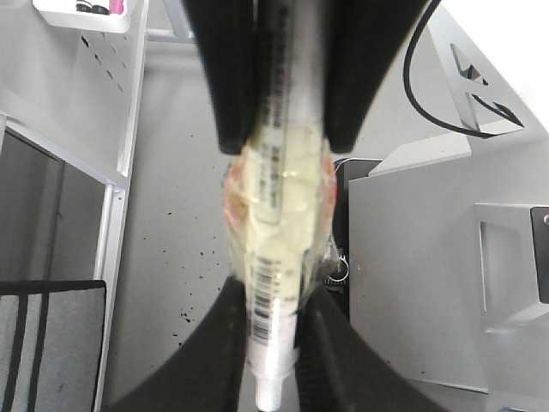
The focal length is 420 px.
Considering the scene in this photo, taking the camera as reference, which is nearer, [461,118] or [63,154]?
[63,154]

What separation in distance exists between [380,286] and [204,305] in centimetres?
46.5

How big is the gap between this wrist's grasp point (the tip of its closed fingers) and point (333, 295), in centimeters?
76.1

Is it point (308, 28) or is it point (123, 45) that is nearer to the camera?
point (308, 28)

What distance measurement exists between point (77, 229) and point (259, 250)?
1.05 m

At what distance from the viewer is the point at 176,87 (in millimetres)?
1131

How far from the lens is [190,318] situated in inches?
39.25

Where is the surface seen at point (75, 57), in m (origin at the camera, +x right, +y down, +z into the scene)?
(-0.224, -0.148, 0.479)

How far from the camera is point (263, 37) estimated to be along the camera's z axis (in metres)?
0.07

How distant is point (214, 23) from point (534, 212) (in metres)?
0.30

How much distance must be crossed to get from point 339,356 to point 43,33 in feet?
1.47

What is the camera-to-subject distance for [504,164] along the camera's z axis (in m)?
0.43

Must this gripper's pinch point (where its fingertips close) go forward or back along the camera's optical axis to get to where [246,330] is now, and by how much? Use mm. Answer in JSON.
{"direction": "back", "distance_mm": 19}

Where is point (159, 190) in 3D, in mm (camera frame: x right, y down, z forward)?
(-289, 5, 1062)

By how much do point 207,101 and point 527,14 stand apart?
2.766ft

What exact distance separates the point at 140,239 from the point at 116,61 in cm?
53.1

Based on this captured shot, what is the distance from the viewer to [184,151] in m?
1.09

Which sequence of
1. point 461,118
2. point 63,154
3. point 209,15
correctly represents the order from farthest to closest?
point 461,118 > point 63,154 > point 209,15

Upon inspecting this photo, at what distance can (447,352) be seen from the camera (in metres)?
0.51

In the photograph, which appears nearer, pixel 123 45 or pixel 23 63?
pixel 23 63

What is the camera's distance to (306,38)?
0.239ft

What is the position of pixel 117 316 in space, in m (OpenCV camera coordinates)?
(-0.366, 0.294, 0.985)

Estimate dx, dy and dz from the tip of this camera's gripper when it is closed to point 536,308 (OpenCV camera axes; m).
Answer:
(0.187, 0.052, 0.189)

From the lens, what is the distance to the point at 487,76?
39.2cm

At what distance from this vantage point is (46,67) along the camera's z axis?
1.379ft

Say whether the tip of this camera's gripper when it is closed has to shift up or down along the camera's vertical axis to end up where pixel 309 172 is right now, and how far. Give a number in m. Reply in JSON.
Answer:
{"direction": "up", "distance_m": 0.036}

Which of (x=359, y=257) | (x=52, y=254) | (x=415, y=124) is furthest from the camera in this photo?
(x=415, y=124)
